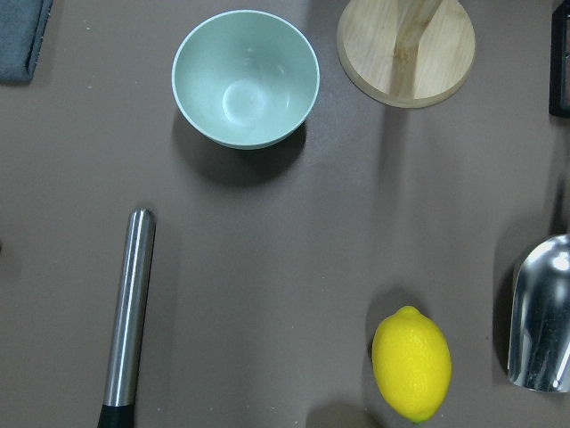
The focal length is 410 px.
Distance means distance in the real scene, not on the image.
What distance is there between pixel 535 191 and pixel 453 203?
88 mm

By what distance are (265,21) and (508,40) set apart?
27.4 cm

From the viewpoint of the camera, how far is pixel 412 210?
1.356 ft

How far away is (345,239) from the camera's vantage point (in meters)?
0.405

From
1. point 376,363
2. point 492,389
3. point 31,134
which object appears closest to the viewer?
point 376,363

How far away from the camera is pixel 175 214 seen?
0.404m

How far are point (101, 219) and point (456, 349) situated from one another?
362 millimetres

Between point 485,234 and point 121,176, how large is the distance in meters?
0.368

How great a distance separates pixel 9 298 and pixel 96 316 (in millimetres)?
84

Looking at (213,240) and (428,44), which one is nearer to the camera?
(213,240)

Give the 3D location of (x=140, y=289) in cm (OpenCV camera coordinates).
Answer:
(-13.1, 6.9, 37.0)

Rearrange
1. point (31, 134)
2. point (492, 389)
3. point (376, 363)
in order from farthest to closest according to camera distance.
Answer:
point (31, 134)
point (492, 389)
point (376, 363)

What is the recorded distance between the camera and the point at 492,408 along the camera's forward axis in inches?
14.95

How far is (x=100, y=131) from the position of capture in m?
0.418

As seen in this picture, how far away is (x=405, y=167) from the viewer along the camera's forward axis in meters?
0.422

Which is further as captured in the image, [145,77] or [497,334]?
[145,77]

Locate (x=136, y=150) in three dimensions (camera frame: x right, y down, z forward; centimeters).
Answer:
(-15.0, -6.3, 41.5)

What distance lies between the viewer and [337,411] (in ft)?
1.230

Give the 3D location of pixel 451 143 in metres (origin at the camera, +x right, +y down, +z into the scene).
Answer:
(0.172, -0.072, 0.429)

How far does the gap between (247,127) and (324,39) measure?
0.438 ft

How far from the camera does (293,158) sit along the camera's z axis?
1.376 ft

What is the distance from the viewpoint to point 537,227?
415mm

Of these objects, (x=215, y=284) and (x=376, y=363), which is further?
(x=215, y=284)
